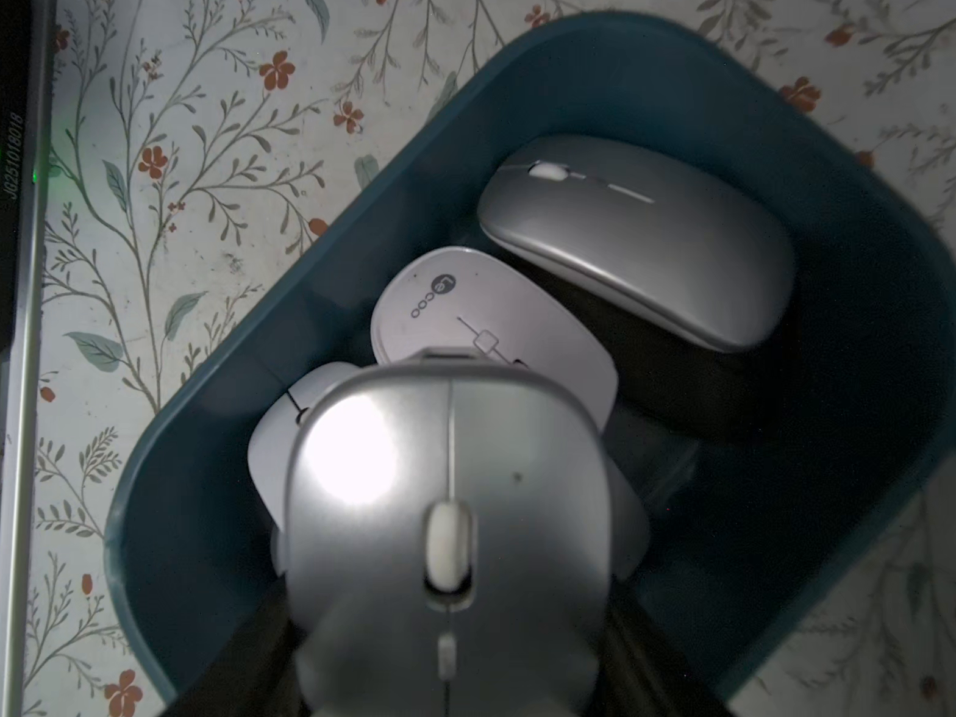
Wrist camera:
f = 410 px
Answer up or down. In the frame, which way is the dark teal storage box at x=784, y=505 from the pale grey-white plastic mouse at x=614, y=215?
Down
Thinking about the dark teal storage box at x=784, y=505, would the silver mouse at x=452, y=528 need to go farther away from the camera or closer to the camera to end up in the same spot?
Farther
In the picture, is the white mouse at x=269, y=452 further left or further right than the pale grey-white plastic mouse at x=614, y=215?
Left
Looking at the silver mouse at x=452, y=528, would the white mouse at x=269, y=452 have to come closer to the camera or go farther from it to end up there?
Closer
Determine if the silver mouse at x=452, y=528 sits right or left of the white mouse at x=269, y=452 in the picture.
Right
I need the dark teal storage box at x=784, y=505 at the pale grey-white plastic mouse at x=614, y=215. Do I move it left or right in the picture?
Left
To get the silver mouse at x=452, y=528 over to the pale grey-white plastic mouse at x=614, y=215, would it have to move closer to the camera or farther from the camera?
Farther
